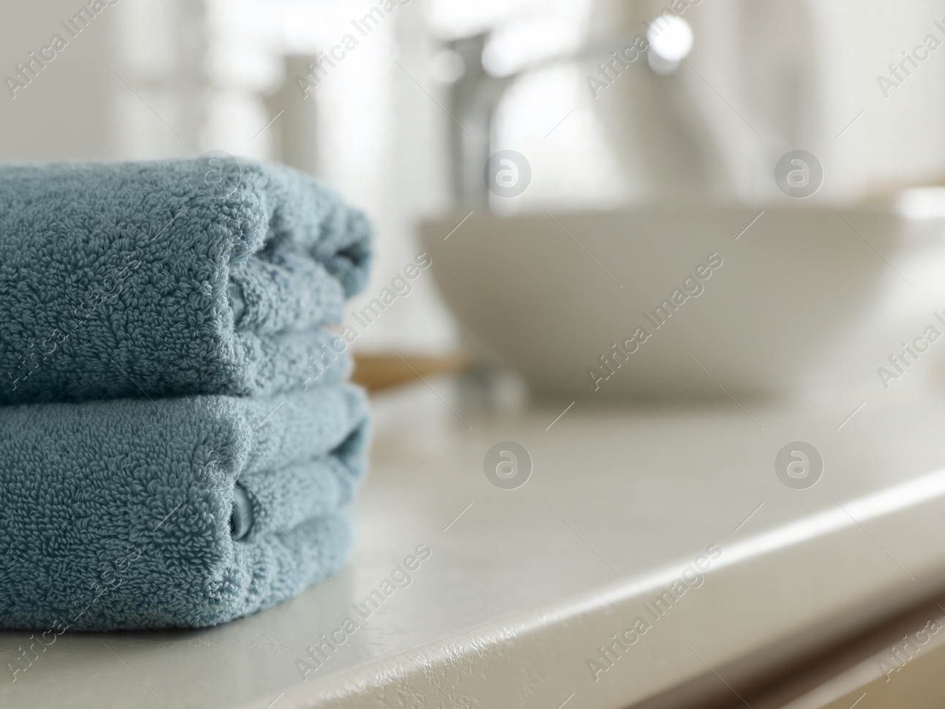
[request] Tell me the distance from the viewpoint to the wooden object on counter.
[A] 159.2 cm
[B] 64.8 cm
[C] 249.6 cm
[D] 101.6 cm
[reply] [D]
